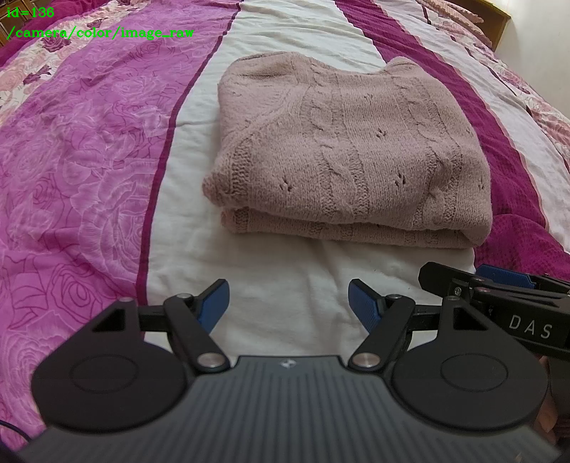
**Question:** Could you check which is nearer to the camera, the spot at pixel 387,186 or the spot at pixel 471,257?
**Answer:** The spot at pixel 387,186.

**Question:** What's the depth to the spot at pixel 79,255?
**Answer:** 15.9 centimetres.

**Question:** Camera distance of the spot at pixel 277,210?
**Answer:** 15.5 centimetres.

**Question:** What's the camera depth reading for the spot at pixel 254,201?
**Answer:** 14.8 centimetres.

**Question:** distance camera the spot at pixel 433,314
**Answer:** 8.5 centimetres.

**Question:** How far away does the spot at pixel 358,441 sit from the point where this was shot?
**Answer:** 3.5 centimetres.

